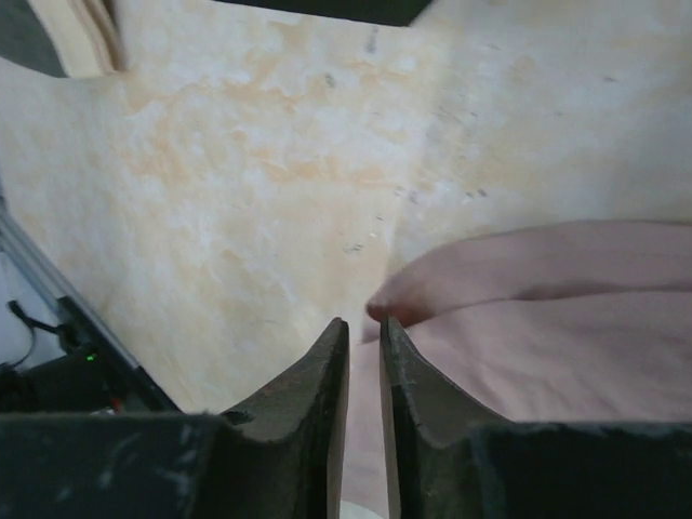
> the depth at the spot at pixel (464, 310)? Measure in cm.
16.8 cm
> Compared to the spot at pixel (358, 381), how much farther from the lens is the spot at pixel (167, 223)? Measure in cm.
10.6 cm
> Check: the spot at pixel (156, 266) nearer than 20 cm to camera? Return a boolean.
false
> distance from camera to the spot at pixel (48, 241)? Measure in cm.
51.0 cm
